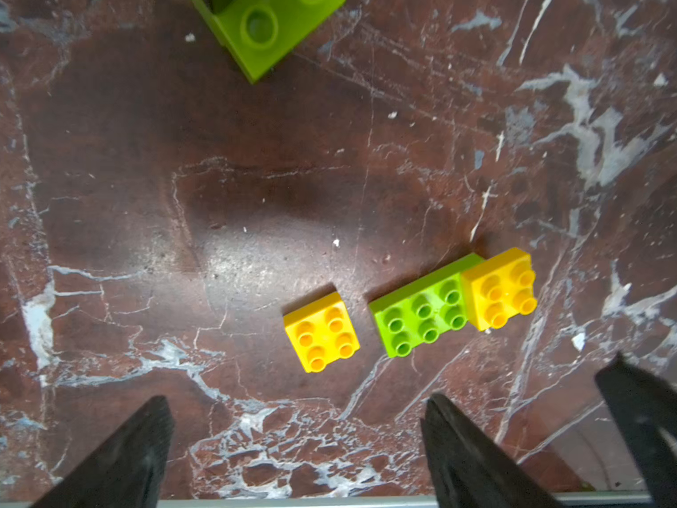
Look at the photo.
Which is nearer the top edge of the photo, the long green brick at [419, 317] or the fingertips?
The long green brick at [419, 317] is closer to the top edge than the fingertips.

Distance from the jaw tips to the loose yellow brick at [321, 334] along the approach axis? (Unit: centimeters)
Roughly 5.5 cm.

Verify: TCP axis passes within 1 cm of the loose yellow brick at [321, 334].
Nope

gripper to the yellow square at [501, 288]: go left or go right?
right

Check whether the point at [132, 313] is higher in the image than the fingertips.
Yep.

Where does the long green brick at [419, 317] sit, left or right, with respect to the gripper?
Right, judging by the image.

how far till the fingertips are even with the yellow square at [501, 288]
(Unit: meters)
0.061 m in the pointing direction.

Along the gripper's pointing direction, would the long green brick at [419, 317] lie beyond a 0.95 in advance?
Yep

